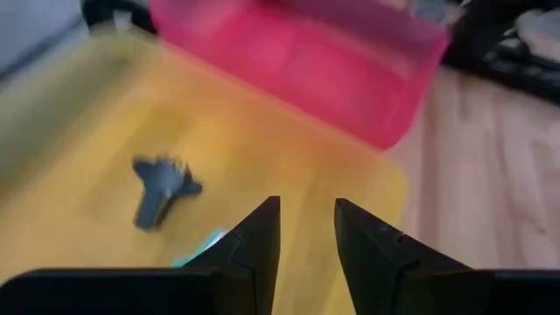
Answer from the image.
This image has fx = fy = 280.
lateral correction for the dark staple remover at pixel <161, 189>:
0.089 metres left
